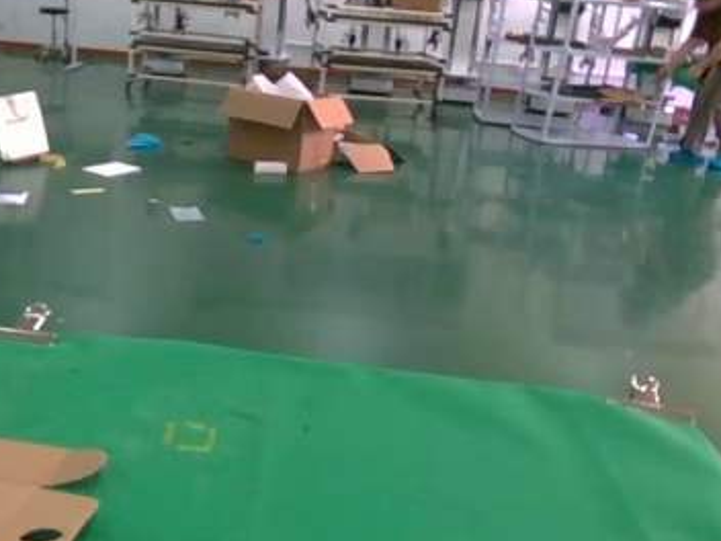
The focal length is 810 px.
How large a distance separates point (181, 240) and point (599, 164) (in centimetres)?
265.1

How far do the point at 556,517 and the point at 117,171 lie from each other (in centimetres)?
348.1

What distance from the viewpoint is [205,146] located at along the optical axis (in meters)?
4.27

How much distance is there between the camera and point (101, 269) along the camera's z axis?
270.1cm

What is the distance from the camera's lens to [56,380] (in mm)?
672

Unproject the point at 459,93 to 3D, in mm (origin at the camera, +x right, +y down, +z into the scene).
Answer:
(660, -1204, 5512)

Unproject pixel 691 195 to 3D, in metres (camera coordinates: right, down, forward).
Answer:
(1.630, -0.377, 4.179)

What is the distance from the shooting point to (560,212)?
3705 millimetres

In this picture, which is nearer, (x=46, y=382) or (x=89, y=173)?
(x=46, y=382)

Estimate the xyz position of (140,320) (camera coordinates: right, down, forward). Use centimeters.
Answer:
(-66.7, 15.2, 237.8)

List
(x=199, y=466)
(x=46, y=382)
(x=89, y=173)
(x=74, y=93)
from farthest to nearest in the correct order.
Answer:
(x=74, y=93) > (x=89, y=173) > (x=46, y=382) > (x=199, y=466)

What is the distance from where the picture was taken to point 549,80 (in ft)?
17.34

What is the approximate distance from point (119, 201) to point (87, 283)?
0.84 m

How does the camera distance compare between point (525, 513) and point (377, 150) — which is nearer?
point (525, 513)

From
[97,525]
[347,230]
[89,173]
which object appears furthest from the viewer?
[89,173]

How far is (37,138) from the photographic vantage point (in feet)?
13.37

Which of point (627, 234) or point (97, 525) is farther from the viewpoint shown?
point (627, 234)

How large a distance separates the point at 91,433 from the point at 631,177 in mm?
4225

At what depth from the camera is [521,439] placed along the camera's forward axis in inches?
26.86

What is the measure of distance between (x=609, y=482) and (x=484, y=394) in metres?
0.14

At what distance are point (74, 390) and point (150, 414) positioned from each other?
75mm

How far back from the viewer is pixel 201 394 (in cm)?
68.2

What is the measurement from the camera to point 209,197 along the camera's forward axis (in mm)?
3481
